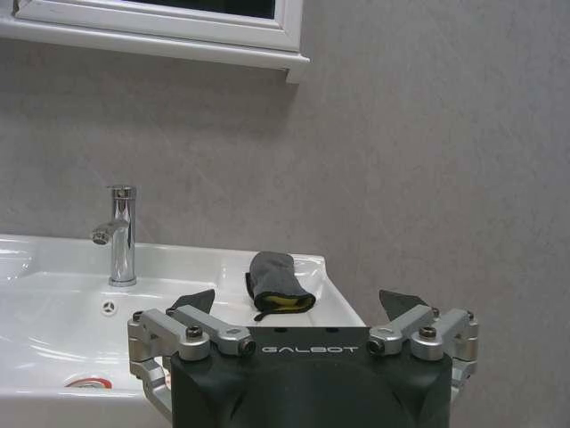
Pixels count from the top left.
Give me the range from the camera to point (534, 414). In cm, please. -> 83.4 cm
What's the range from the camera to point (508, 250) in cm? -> 78.6 cm
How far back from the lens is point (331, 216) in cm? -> 75.0 cm
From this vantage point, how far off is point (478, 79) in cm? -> 73.9 cm
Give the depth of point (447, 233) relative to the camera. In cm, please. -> 77.2 cm
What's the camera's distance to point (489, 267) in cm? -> 78.7 cm
